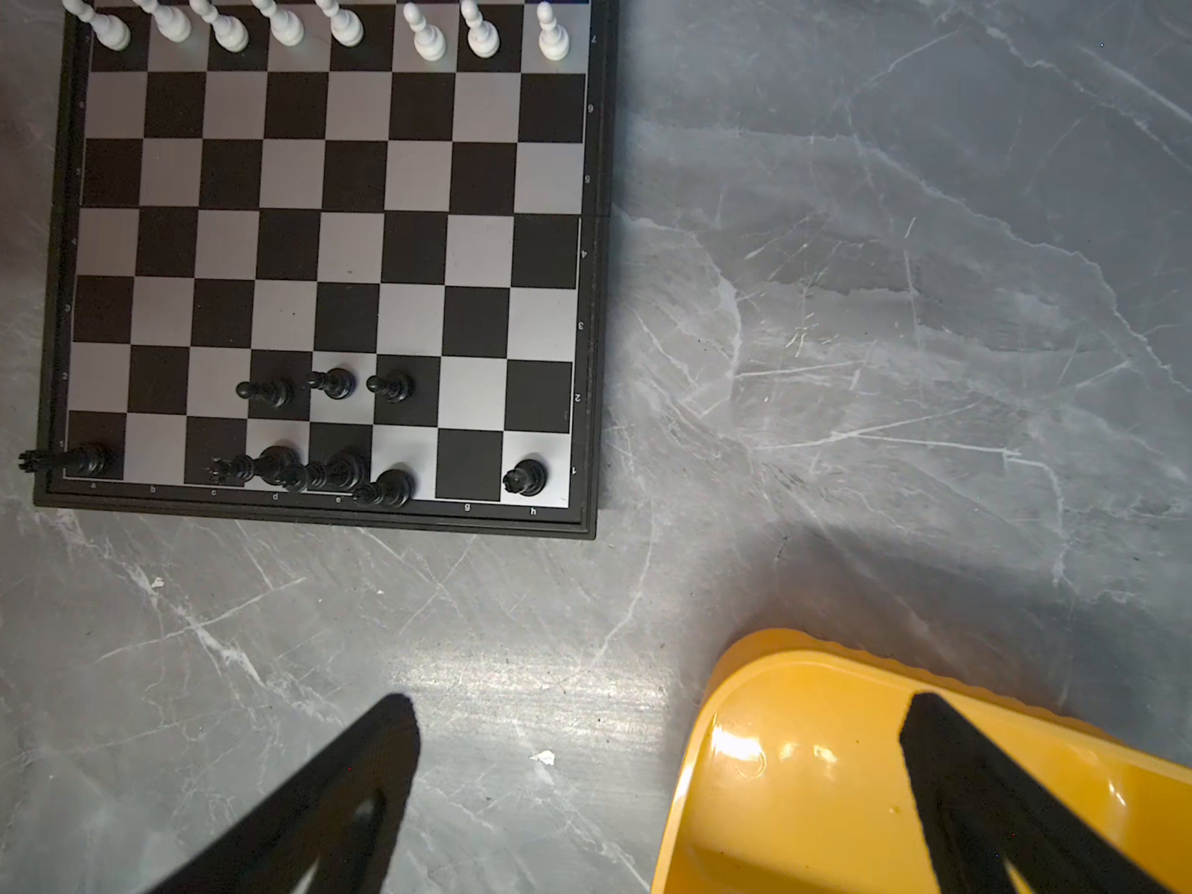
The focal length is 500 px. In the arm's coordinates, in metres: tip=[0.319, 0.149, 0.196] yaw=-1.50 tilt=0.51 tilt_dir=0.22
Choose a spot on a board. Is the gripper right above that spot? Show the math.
Board: at (319, 203)
Going straight down, the gripper lands at: (680, 542)
Gap right in the picture ≈ -0.194 m
Gap up in the picture ≈ 0.175 m
Picture right, in the arm's axes = (cos(yaw), sin(yaw)) = (cos(-1.50), sin(-1.50)) = (0.071, -0.997)
Picture up, in the arm's axes = (-sin(yaw), cos(yaw)) = (0.997, 0.071)
Move = gap right × picture right + gap up × picture up = -0.194 × (0.071, -0.997) + 0.175 × (0.997, 0.071) = (0.161, 0.206) m
New position = tip + move = (0.319, 0.149) + (0.161, 0.206) = (0.480, 0.355) m
Length of the move = √(0.161² + 0.206²) = 0.261 m
Lined up (within 0.02 m)? 0.261 ≥ 0.02, so no
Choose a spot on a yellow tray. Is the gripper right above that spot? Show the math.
Yellow tray: at (791, 811)
Going straight down, the gripper lands at: (680, 542)
Gap right in the picture ≈ 0.059 m
Gap up in the picture ≈ -0.132 m
Picture right, in the arm's axes = (cos(yaw), sin(yaw)) = (cos(-1.50), sin(-1.50)) = (0.071, -0.997)
Picture up, in the arm's axes = (-sin(yaw), cos(yaw)) = (0.997, 0.071)
Move = gap right × picture right + gap up × picture up = 0.059 × (0.071, -0.997) + (-0.132) × (0.997, 0.071) = (-0.127, -0.068) m
New position = tip + move = (0.319, 0.149) + (-0.127, -0.068) = (0.192, 0.081) m
Length of the move = √((-0.127)² + (-0.068)²) = 0.144 m
Lined up (within 0.02 m)? 0.144 ≥ 0.02, so no
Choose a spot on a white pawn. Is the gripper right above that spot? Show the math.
White pawn: at (429, 39)
Going straight down, the gripper lands at: (680, 542)
Gap right in the picture ≈ -0.129 m
Gap up in the picture ≈ 0.251 m
Picture right, in the arm's axes = (cos(yaw), sin(yaw)) = (cos(-1.50), sin(-1.50)) = (0.071, -0.997)
Picture up, in the arm's axes = (-sin(yaw), cos(yaw)) = (0.997, 0.071)
Move = gap right × picture right + gap up × picture up = -0.129 × (0.071, -0.997) + 0.251 × (0.997, 0.071) = (0.241, 0.146) m
New position = tip + move = (0.319, 0.149) + (0.241, 0.146) = (0.560, 0.295) m
Length of the move = √(0.241² + 0.146²) = 0.282 m
Lined up (within 0.02 m)? 0.282 ≥ 0.02, so no
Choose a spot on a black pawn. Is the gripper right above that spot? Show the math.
Black pawn: at (394, 386)
Going straight down, the gripper lands at: (680, 542)
Gap right in the picture ≈ -0.145 m
Gap up in the picture ≈ 0.079 m
Picture right, in the arm's axes = (cos(yaw), sin(yaw)) = (cos(-1.50), sin(-1.50)) = (0.071, -0.997)
Picture up, in the arm's axes = (-sin(yaw), cos(yaw)) = (0.997, 0.071)
Move = gap right × picture right + gap up × picture up = -0.145 × (0.071, -0.997) + 0.079 × (0.997, 0.071) = (0.068, 0.150) m
New position = tip + move = (0.319, 0.149) + (0.068, 0.150) = (0.387, 0.299) m
Length of the move = √(0.068² + 0.150²) = 0.165 m
Lined up (within 0.02 m)? 0.165 ≥ 0.02, so no
